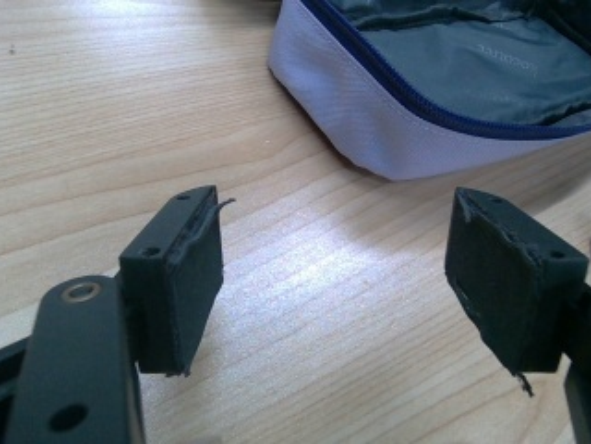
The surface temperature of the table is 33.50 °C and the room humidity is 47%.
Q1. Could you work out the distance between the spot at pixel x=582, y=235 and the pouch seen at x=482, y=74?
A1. 0.10 metres

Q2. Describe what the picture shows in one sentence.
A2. A robot gripper's two black fingers are spread above a light wood-grain surface, with an open pale pouch with a dark blue zipper behind them.

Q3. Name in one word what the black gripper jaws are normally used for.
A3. Grasping

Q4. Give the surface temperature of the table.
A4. 33.50 °C

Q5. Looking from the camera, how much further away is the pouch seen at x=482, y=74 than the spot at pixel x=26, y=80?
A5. 0.05 metres

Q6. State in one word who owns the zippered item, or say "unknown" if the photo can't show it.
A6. Unknown

